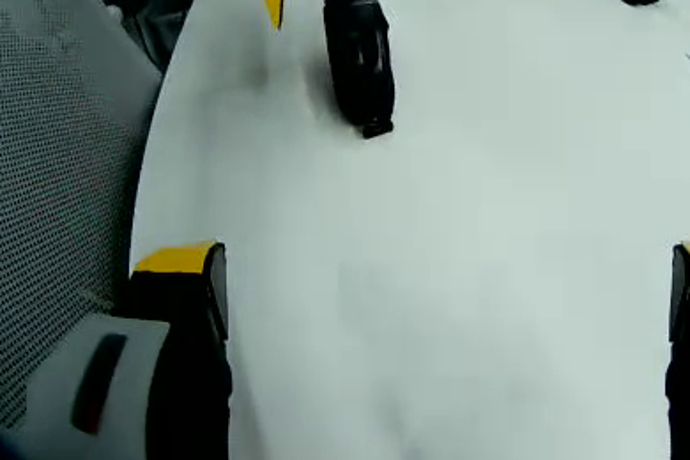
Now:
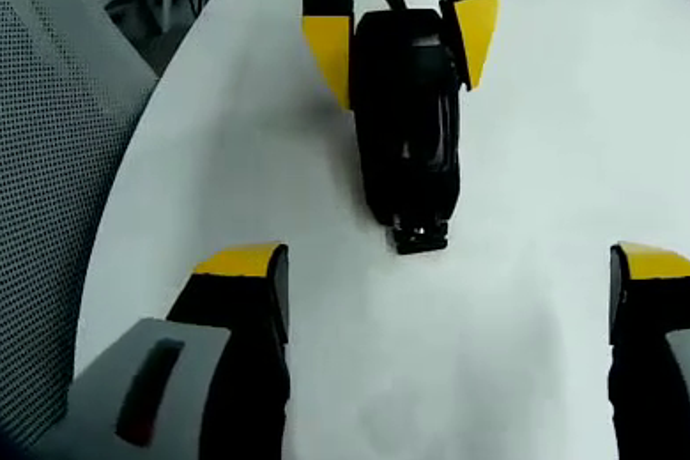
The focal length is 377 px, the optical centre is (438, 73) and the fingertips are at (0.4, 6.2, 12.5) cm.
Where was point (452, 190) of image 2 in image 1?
[390, 93]
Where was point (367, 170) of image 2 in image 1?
[336, 86]
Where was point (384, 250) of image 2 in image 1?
[352, 141]
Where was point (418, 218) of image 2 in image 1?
[372, 111]
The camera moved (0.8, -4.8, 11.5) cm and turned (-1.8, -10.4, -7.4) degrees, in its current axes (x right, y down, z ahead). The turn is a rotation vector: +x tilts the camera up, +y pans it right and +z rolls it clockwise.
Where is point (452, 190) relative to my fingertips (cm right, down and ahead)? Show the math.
Match in image 1: (390, 93)
Lens distortion: small
Without the rotation = (390, 93) rotated by (1.8, 10.4, 7.4) degrees = (457, 79)
Disparity in y = 79 − 190 = -111 px
Pixels from centre = 79 − 73 = 6 px
Depth = (focal length × move down − pixels from centre × move ahead) ÷ disparity = (377 × (-4.8) − 6 × 11.5) ÷ (-111) = (-1809.6 − 69) ÷ (-111) = -1878.6 ÷ (-111) = 16.9 cm
Right of the camera ≈ 0.7 cm
Down from the camera ≈ 5.4 cm
Offset = (right, down, depth) − fingertips = (0.7, 5.4, 16.9) − (0.4, 6.2, 12.5) = (0.3, -0.8, 4.4) cm
Would closing now pinch that exact spot? no
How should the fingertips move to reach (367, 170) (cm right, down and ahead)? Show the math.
Match in image 1: (336, 86)
Lens distortion: small
Without the rotation = (336, 86) rotated by (1.8, 10.4, 7.4) degrees = (407, 65)
Disparity in y = 65 − 170 = -105 px
Pixels from centre = 65 − 73 = -8 px
Depth = (focal length × move down − pixels from centre × move ahead) ÷ disparity = (377 × (-4.8) − (-8) × 11.5) ÷ (-105) = (-1809.6 − (-92)) ÷ (-105) = -1717.6 ÷ (-105) = 16.4 cm
Right of the camera ≈ -3.2 cm
Down from the camera ≈ 4.4 cm
Offset = (right, down, depth) − fingertips = (-3.2, 4.4, 16.4) − (0.4, 6.2, 12.5) = (-3.6, -1.8, 3.9) cm
Would closing now pinch that exact spot? no
